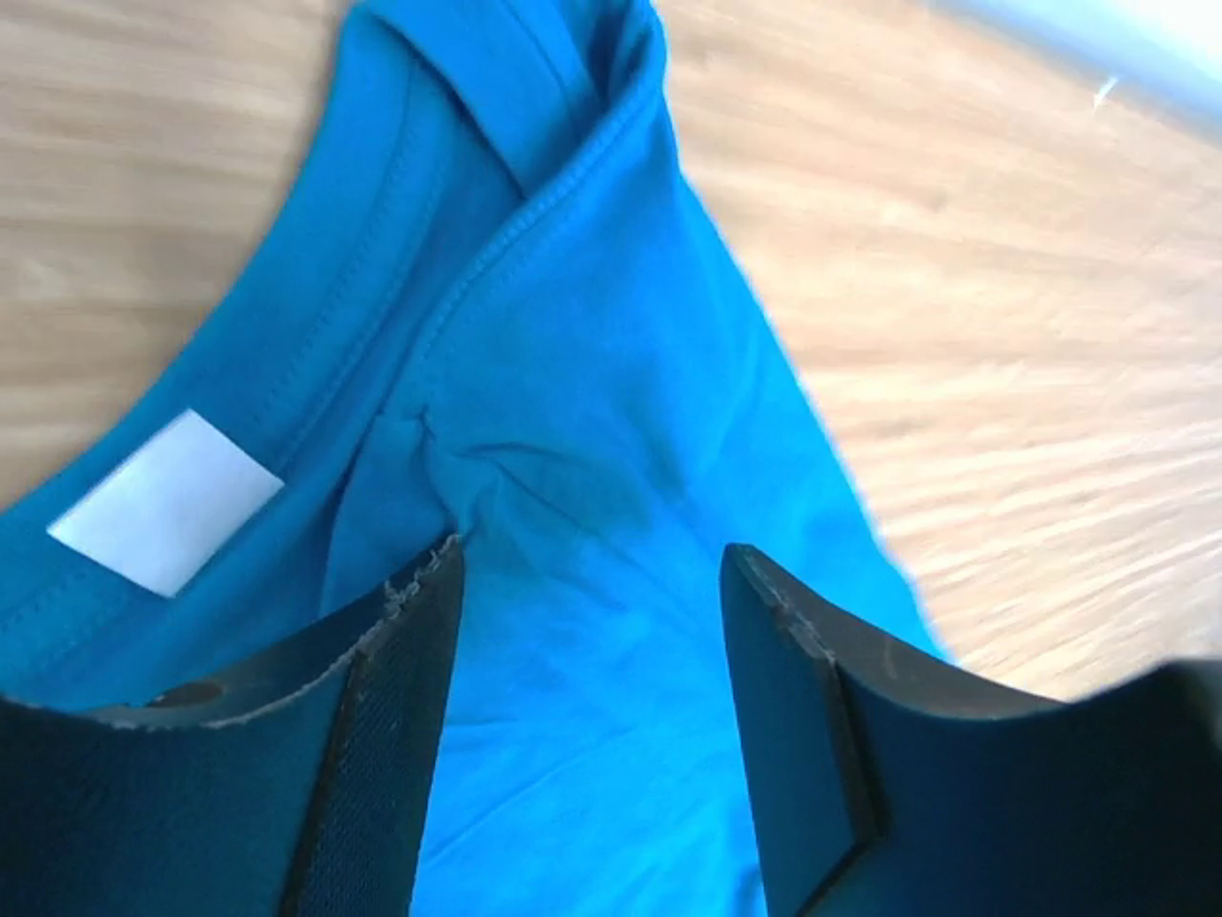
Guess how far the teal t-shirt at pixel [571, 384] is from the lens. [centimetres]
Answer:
About 15.5 centimetres from the camera.
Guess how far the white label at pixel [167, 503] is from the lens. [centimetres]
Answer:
About 11.8 centimetres from the camera.
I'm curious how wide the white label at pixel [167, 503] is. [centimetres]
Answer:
It's about 2.6 centimetres across.
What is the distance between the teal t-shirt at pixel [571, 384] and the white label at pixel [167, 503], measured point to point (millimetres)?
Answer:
Approximately 76 millimetres.
